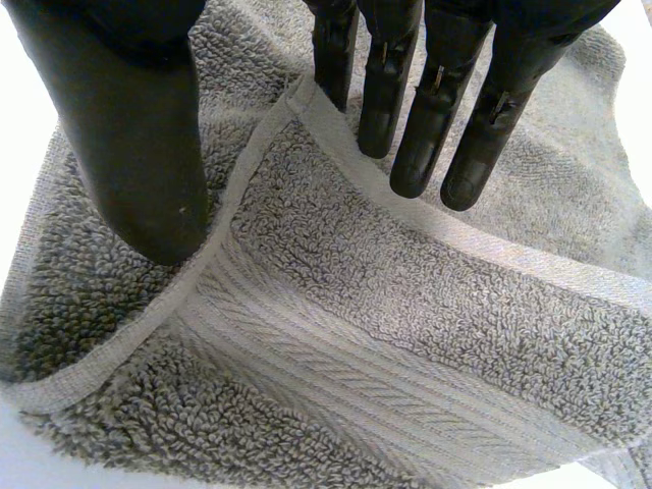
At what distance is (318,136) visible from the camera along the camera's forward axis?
16.1 cm
